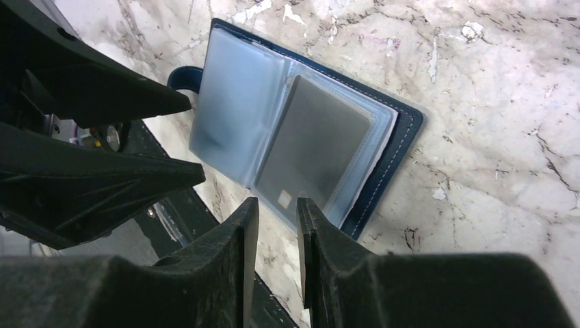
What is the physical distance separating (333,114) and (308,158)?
0.031m

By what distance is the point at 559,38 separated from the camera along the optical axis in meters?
0.108

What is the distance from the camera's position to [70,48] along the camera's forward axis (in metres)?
0.160

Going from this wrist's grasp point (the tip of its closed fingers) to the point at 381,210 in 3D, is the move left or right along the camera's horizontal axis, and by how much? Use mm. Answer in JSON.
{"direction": "right", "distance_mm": 56}

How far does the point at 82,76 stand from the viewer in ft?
0.568

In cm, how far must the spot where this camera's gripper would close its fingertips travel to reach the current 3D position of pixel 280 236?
7.6

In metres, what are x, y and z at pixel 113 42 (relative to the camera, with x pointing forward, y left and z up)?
(0.320, 0.195, 0.135)

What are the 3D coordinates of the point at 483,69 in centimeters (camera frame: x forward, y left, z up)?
(12.3, -8.1, 4.1)

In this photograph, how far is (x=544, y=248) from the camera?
0.401 ft

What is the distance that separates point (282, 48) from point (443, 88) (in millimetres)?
98

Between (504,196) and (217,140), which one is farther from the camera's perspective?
(217,140)

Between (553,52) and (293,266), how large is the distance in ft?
0.603

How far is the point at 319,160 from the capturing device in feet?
0.571

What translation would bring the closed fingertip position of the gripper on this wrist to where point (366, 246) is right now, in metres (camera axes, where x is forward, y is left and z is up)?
(0.025, -0.050, -0.029)

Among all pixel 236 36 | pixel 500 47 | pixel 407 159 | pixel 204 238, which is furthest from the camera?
pixel 236 36

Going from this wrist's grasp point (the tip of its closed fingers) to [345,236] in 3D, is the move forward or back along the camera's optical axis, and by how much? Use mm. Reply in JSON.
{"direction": "back", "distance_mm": 56}

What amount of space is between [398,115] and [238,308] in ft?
0.369

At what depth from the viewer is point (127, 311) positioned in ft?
0.113

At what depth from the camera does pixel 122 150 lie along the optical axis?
35.0 centimetres

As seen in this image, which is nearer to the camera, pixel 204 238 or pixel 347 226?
pixel 204 238

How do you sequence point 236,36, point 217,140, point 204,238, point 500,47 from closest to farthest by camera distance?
point 204,238, point 500,47, point 236,36, point 217,140

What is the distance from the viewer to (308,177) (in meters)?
0.182

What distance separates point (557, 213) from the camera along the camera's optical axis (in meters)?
0.117

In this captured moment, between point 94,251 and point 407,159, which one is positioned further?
point 94,251

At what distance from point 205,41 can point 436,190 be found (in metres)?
0.193

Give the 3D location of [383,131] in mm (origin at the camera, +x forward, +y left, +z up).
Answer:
(148, -46, 17)
